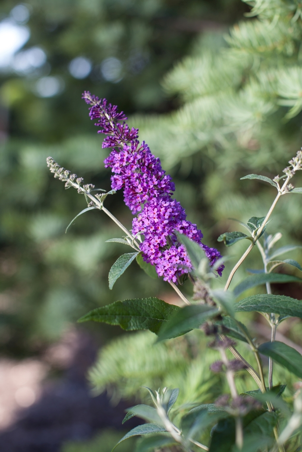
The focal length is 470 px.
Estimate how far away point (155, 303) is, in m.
0.340
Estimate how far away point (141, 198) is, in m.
0.372
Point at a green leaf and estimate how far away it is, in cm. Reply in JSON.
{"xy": [134, 314], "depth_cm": 32.7}
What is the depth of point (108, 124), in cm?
37.9
